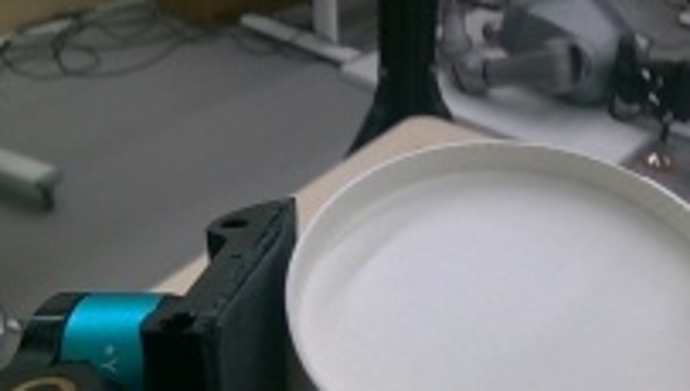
From where this photo was taken, how far away is the spot at (443, 22) in m?
Maybe 2.39 m.

camera to the spot at (209, 8) distance pls
In m, please.
2.46 m.

How much is the distance from the spot at (378, 124) to the spot at (219, 185) in m?
~0.45 m

Does the spot at (378, 124) sit beyond the 2 m mark from the camera?
No.

Is the spot at (15, 11) or is the spot at (209, 154) the farther one from the camera?
The spot at (15, 11), I'd say.

How far off is the spot at (562, 52) from whoever took this picture in m?
Estimated at 1.81 m.

Give me the range from the camera to the spot at (219, 185). In m, please.
About 1.74 m.

Now find how far the spot at (209, 154) is from the spot at (15, 11). In m, please.
Looks like 1.07 m.

